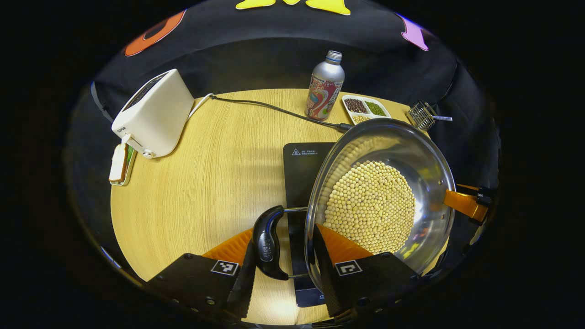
What's the depth of the pot at <379, 201> in this frame in centimeters? Number only.

18.0

What's the depth of the point at <308, 130> in this frame in centimeters? Number only.

26.1

What's the depth of the point at <329, 267> in this frame in centimeters? Number only.

6.7

What's the depth of the point at <359, 215> in this frame in centimeters? Number only.

17.0

What's the depth of the point at <183, 209> in this frame in centimeters? Number only.

18.2

What's the depth of the point at <236, 226> in this frame in centimeters? Number only.

18.4

Please determine how far apart the point at <329, 267> and the pot at <379, 201> are. Report lengths in centimeters. Number only.

15.4

How far back is the point at <242, 182> relative to the point at <352, 236>, as seen by the camera in centimeters? Number only.

5.2

